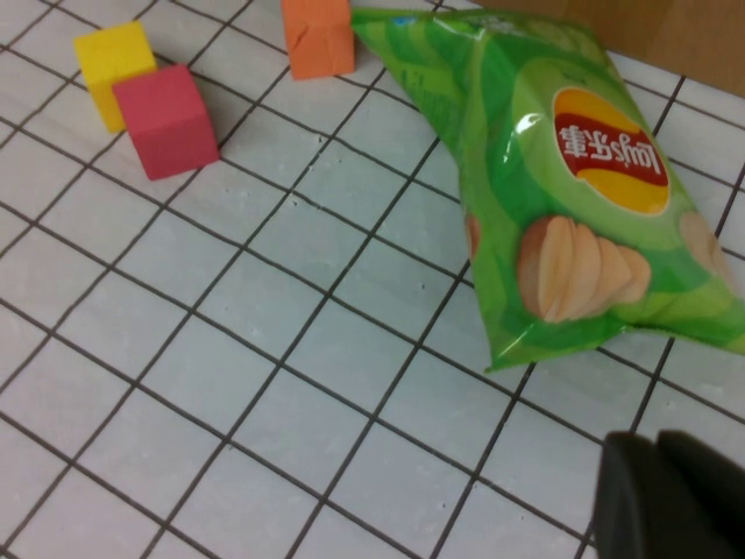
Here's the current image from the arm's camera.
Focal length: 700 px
Assess: is the pink cube near (164, 111) narrow enough for a finger spread of 0.6 in?
Options: Yes | No
-> No
I need the green chips bag near (594, 247) at the pink cube near (164, 111). Do I move it left or right in the picture?
Options: left | right
-> left
Determine whether the pink cube near (164, 111) is down or up from the green chips bag near (594, 247) in the image.
Options: up | down
-> up
